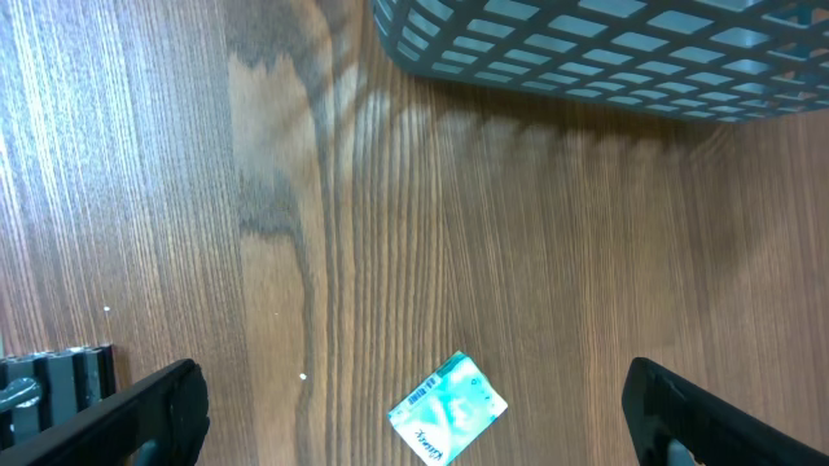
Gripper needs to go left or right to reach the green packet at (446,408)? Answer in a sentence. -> It's right for the green packet at (446,408).
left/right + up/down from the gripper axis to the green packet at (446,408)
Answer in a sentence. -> Move the gripper 2.3 centimetres to the right and 17.7 centimetres down.
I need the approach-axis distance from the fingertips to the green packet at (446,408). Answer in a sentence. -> That'd be 14.9 centimetres.
